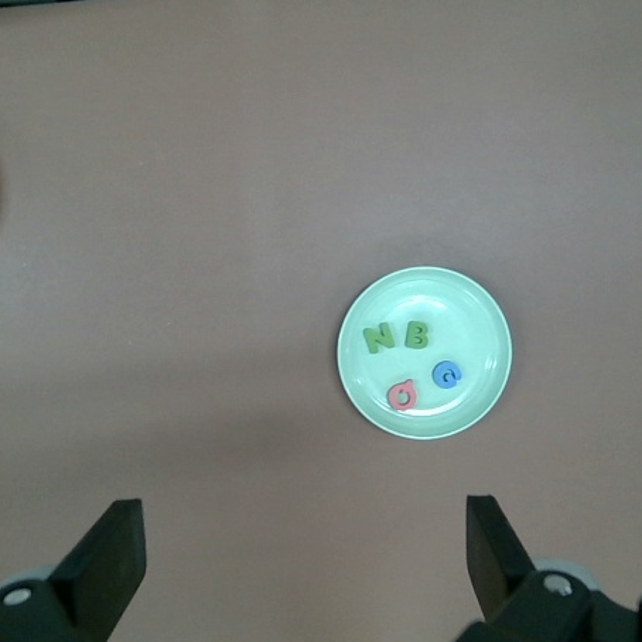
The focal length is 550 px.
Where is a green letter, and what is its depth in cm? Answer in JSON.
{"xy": [374, 337], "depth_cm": 64.1}
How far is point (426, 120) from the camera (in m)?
0.63
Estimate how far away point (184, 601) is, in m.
0.67
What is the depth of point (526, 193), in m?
0.64
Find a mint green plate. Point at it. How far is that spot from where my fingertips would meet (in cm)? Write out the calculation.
Where the fingertips would meet: at (305, 506), depth: about 16.4 cm
Mint green plate: at (424, 340), depth: about 64.1 cm
Forward = object depth - fingertip depth = 64.1 - 16.4 = 47.7 cm
Right of the fingertips: about 10.8 cm
Down from the fingertips: about -2.2 cm
Distance = sqrt(forward^2 + right^2 + down^2) = sqrt(47.7^2 + 10.8^2 + (-2.2)^2) = 49.0 cm
